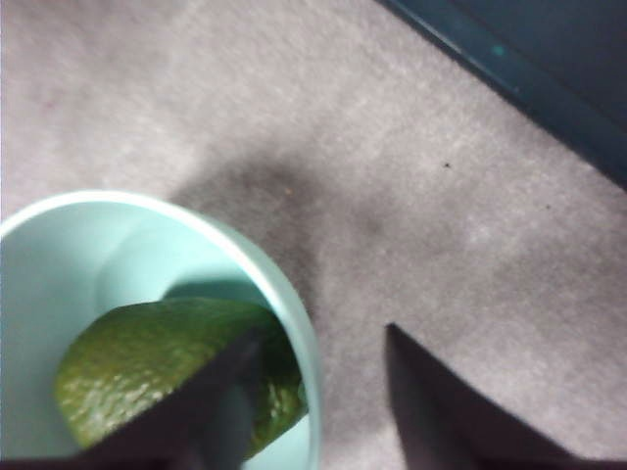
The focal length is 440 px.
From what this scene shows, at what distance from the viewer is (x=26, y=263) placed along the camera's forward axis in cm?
14.1

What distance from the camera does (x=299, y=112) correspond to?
0.160m

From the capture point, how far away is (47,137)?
7.29 inches

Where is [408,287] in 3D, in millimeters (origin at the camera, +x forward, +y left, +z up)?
(156, -31, -19)

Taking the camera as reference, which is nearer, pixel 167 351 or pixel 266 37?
pixel 167 351

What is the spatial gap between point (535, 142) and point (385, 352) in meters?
0.084

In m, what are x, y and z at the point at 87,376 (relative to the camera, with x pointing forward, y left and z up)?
(0.131, 0.069, -0.042)

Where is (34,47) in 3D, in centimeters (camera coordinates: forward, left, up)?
(18.3, 11.9, 7.7)

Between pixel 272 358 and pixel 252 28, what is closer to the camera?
pixel 272 358

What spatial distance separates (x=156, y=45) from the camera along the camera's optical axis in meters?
0.171

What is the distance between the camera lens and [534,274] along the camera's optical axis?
0.146 m

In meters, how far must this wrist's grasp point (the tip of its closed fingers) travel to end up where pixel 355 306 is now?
0.039

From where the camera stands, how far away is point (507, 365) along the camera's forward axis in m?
0.150

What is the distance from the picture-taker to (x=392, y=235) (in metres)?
0.156

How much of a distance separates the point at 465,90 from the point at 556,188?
43 millimetres

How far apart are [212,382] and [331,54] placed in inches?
4.61

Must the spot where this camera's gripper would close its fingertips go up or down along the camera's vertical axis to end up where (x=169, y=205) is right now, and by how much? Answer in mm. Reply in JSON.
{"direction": "up", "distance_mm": 37}

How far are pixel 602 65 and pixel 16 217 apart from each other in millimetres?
179

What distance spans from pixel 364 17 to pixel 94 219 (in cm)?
11.1

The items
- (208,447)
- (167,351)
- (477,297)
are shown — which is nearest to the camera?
(208,447)

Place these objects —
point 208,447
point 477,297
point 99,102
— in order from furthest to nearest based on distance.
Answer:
point 99,102 > point 477,297 > point 208,447

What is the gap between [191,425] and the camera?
2.95 inches

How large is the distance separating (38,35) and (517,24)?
0.184m

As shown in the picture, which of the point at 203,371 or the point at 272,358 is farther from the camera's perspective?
the point at 272,358

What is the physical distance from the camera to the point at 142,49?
0.172 metres

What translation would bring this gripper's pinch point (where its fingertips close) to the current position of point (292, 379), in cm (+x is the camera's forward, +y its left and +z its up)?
(0.9, 1.0, -1.4)

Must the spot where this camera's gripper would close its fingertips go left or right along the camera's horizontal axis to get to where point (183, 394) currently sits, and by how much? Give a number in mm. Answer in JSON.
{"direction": "left", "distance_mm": 27}
